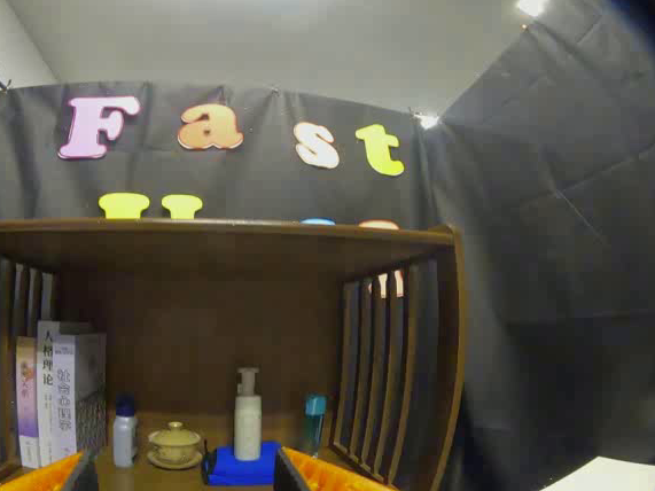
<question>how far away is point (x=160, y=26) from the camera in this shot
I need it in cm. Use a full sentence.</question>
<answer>Point (x=160, y=26) appears at a camera distance of 192.1 cm.</answer>
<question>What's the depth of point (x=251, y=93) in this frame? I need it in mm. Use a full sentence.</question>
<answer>Looking through the camera, point (x=251, y=93) is about 1338 mm away.</answer>
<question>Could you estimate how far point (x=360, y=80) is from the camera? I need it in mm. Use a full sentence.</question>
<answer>Point (x=360, y=80) has a depth from the camera of 2570 mm.</answer>
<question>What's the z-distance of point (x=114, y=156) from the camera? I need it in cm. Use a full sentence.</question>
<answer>Measured from the camera, point (x=114, y=156) is 104.2 cm away.</answer>
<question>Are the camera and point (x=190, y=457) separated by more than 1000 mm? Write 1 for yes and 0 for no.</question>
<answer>0</answer>
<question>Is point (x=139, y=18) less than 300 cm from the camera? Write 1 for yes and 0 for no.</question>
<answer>1</answer>
